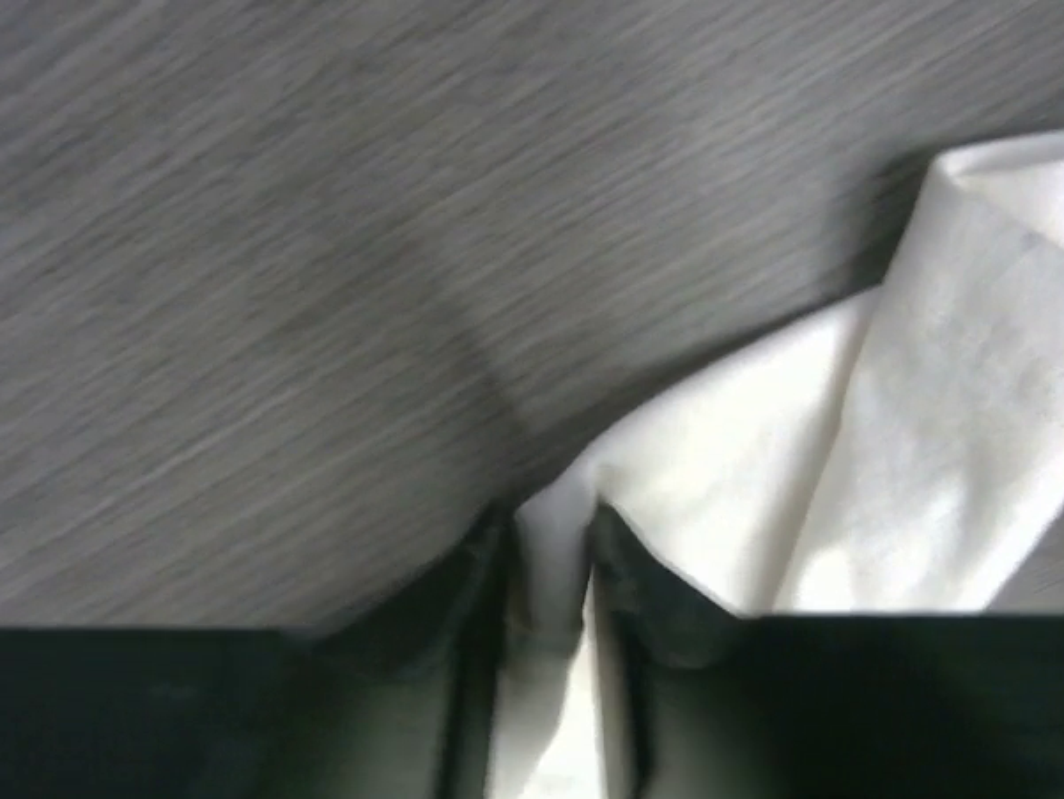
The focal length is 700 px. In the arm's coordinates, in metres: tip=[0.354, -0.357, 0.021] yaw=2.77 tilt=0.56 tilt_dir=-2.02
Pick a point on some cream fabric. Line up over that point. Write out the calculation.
Cream fabric: at (939, 426)
Going straight down, the gripper lands at: (552, 514)
Error right in the image ~ 0.071 m
Error up in the image ~ 0.024 m
Image right, in the arm's axes = (cos(yaw), sin(yaw)) = (cos(2.77), sin(2.77)) = (-0.932, 0.363)
Image up, in the arm's axes = (-sin(yaw), cos(yaw)) = (-0.363, -0.932)
Move = error right * image right + error up * image up = 0.071 * (-0.932, 0.363) + 0.024 * (-0.363, -0.932) = (-0.075, 0.003) m
Target = tip + move = (0.354, -0.357) + (-0.075, 0.003) = (0.279, -0.354) m
Length of the move = sqrt((-0.075)**2 + 0.003**2) = 0.075 m
Already lined up (within 0.02 m)? 0.075 >= 0.02, so no
